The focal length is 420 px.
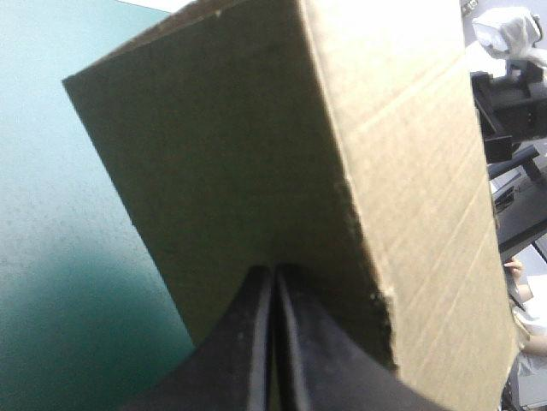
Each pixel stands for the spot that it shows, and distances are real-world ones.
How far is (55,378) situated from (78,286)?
0.247 feet

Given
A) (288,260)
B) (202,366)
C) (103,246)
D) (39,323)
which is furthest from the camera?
(103,246)

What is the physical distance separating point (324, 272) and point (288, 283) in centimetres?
1.5

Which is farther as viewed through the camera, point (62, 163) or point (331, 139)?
point (62, 163)

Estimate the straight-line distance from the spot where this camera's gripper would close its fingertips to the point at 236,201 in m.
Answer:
0.029

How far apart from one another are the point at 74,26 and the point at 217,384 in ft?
1.962

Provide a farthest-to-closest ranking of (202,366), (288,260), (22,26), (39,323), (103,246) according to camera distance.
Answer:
(22,26) > (103,246) > (39,323) > (288,260) > (202,366)

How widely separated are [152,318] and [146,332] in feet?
0.048

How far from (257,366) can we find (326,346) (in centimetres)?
1.3

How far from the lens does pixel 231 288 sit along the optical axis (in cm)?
14.2

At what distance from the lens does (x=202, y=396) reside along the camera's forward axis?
0.061m

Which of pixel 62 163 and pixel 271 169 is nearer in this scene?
pixel 271 169

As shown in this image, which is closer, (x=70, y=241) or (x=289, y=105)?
(x=289, y=105)

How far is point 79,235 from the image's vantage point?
0.389 m

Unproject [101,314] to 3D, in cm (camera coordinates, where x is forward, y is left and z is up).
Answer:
(36.0, 14.3, -11.0)

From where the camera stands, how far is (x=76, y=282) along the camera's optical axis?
1.186 feet

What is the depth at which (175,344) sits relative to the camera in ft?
1.290

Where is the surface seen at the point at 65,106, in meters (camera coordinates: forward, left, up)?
(0.465, 0.223, 0.085)

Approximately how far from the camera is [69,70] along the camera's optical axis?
0.501 meters

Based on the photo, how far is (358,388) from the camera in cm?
6.3

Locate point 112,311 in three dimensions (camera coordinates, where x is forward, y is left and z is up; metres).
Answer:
(0.369, 0.136, -0.110)

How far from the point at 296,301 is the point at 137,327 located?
325mm

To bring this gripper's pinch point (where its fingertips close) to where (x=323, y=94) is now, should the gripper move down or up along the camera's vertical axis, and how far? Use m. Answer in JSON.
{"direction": "up", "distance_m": 0.051}

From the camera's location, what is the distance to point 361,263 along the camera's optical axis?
105 mm

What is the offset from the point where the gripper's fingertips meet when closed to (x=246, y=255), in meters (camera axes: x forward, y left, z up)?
(0.010, 0.009, 0.010)

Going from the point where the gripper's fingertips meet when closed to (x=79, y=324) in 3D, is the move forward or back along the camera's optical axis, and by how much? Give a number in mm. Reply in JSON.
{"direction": "forward", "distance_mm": 224}

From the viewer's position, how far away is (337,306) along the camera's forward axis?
0.115 metres
